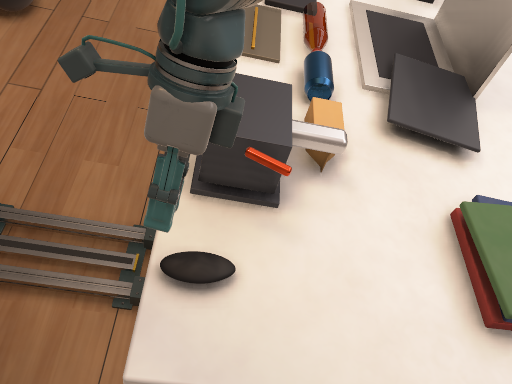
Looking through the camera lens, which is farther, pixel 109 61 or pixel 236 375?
pixel 236 375

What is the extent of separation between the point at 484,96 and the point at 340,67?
1.229 feet

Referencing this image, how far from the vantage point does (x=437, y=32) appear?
124.2 centimetres

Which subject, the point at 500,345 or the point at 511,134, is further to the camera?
the point at 511,134

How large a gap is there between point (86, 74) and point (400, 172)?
26.36 inches

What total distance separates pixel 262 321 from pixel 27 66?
1.756 metres

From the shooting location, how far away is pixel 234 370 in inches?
22.96

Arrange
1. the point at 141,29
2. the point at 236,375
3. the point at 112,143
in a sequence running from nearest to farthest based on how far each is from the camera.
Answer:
1. the point at 236,375
2. the point at 112,143
3. the point at 141,29

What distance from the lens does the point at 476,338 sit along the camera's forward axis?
68.7 centimetres

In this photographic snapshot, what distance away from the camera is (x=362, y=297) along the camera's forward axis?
690mm

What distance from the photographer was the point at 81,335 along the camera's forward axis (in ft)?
4.210

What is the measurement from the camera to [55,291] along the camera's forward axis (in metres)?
1.345

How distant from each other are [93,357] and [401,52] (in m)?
1.158

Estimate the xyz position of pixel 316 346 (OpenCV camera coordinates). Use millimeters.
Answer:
(84, 215, 626)

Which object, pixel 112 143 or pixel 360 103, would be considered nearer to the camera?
pixel 360 103

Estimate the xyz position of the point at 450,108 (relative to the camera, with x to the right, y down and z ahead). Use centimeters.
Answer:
(42.4, -18.2, 98.2)

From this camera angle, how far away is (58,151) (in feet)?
5.466

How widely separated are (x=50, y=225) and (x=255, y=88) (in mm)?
990

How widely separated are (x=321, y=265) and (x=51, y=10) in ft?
6.825

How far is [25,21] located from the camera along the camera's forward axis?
208.6 cm

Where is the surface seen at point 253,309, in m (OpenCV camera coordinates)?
(-0.004, 0.167, 0.641)

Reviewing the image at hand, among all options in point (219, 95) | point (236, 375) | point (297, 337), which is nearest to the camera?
point (219, 95)

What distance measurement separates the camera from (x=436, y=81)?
1.037m
